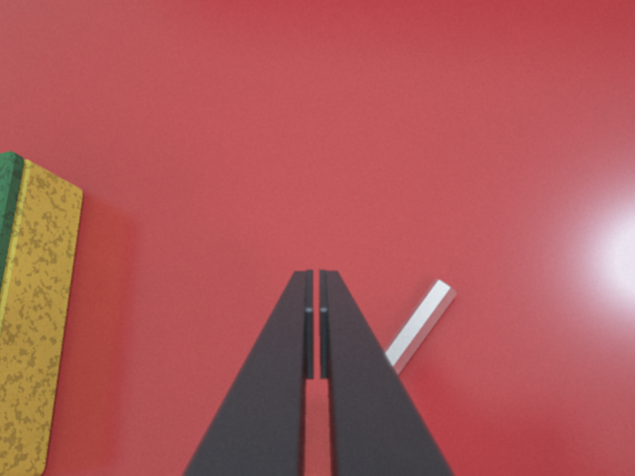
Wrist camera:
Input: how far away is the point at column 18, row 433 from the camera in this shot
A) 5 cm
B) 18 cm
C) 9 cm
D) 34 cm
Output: B
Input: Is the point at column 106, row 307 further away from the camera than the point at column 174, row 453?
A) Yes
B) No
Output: A
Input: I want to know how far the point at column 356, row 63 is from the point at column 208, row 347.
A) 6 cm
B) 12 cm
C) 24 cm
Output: B
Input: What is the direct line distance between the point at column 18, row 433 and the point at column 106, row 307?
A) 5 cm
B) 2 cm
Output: A
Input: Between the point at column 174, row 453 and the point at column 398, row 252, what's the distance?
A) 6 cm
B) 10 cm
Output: B
